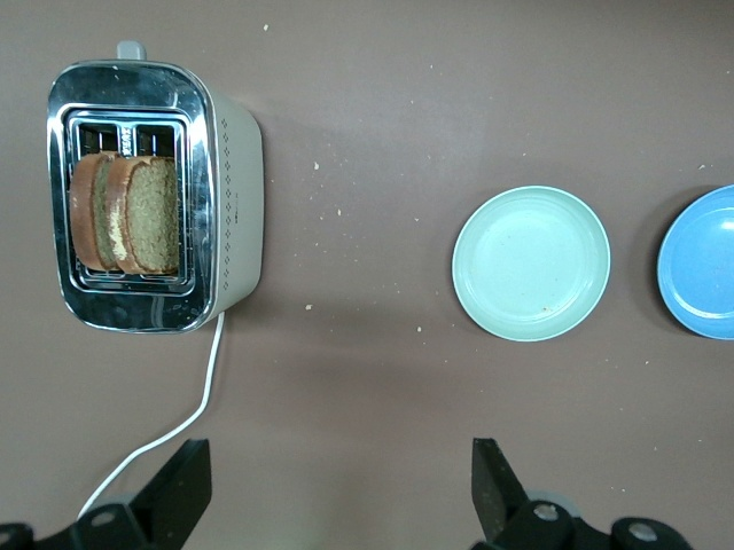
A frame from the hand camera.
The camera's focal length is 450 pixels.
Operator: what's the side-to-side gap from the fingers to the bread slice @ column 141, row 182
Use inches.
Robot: Just about 7 in left.
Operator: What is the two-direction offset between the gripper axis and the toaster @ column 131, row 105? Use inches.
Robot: Go 8 in left and 8 in up.
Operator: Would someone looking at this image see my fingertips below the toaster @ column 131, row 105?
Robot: Yes.
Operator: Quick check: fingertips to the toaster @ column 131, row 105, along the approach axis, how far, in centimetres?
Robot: Approximately 24 cm.
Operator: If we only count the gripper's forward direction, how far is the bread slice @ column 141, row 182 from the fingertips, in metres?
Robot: Close to 0.22 m.
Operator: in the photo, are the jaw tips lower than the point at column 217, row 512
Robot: No.
